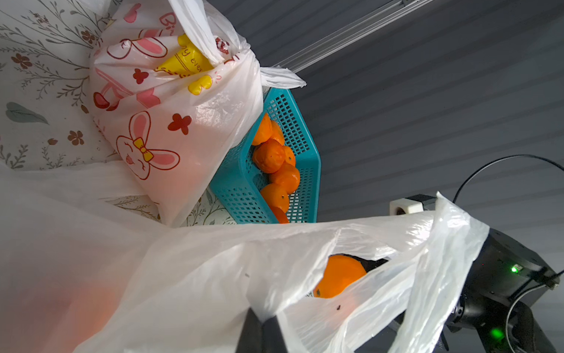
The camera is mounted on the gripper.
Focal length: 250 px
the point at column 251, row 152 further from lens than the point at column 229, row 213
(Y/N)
Y
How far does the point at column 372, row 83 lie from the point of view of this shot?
Roughly 28.8 inches.
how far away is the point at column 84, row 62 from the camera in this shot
About 11.1 inches from the camera.
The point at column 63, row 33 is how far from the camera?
Approximately 10.5 inches.
